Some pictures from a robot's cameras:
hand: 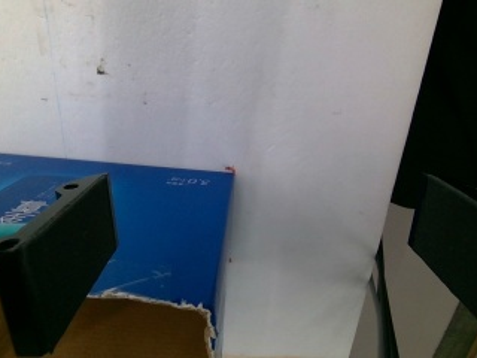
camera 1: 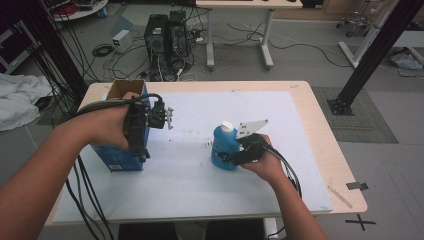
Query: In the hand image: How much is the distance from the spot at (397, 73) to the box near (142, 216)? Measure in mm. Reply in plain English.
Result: Around 219 mm.
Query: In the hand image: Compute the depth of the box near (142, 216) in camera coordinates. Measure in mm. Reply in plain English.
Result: About 206 mm.
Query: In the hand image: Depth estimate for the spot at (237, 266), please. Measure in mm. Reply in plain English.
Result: Roughly 322 mm from the viewpoint.
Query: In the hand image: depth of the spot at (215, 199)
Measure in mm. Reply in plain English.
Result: Its depth is about 236 mm.
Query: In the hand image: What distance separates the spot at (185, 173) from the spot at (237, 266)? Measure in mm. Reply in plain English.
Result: It's about 111 mm.
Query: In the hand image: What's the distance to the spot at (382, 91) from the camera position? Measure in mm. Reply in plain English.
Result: Looks like 258 mm.
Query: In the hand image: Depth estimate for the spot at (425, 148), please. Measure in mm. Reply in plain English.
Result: Depth: 366 mm.
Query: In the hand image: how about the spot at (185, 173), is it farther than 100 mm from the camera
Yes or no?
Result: yes
